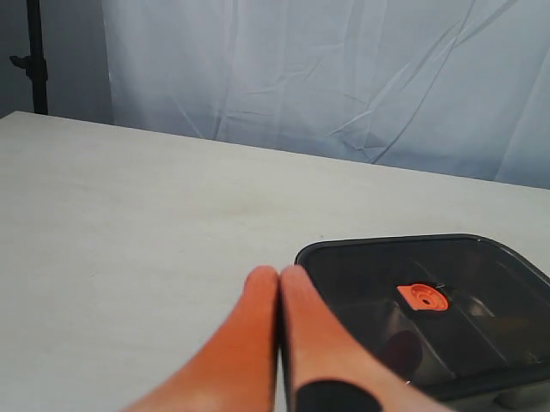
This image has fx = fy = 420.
Work out how far the point at (63, 142) is from the camera's viewpoint. Use a full sentence. The estimated depth of the point at (63, 142) from the camera is 61.2 centimeters.
Has the point at (424, 50) got more than 36 centimeters of space between it and the camera? Return a boolean. true
i need the depth for the point at (301, 33)
Use a full sentence. In this image, the depth of the point at (301, 33) is roughly 67.1 centimeters.
Check: the point at (131, 347) nearer than 60 centimeters to camera? Return a boolean. true
Farther one, the point at (273, 33) or the point at (323, 370)? Use a full sentence. Ranking the point at (273, 33) and the point at (323, 370) by depth, the farther comes out as the point at (273, 33).
Report the depth value at the point at (400, 298). Use a full sentence. From the lens, the point at (400, 298) is about 32.8 centimeters away.
What's the spatial distance between the point at (323, 370) and the point at (131, 347)? Use a full sentence. The point at (323, 370) and the point at (131, 347) sit about 29.8 centimeters from each other.
